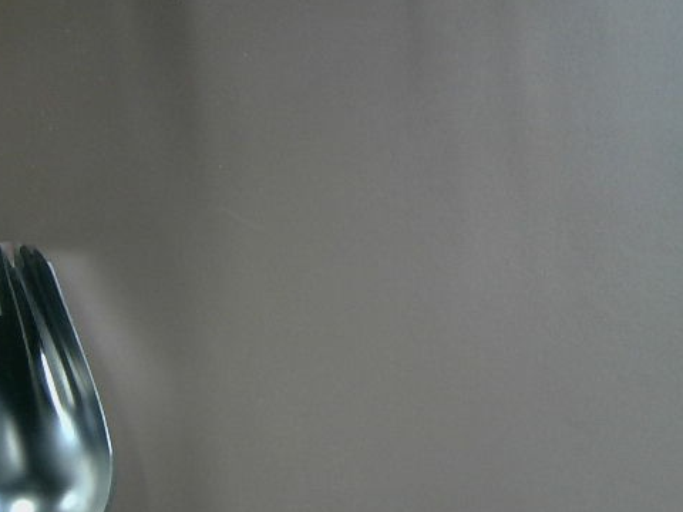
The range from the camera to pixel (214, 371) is 31.9 centimeters.
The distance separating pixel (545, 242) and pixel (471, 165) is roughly 5.2 centimeters.
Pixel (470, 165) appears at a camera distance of 31.7 centimeters.
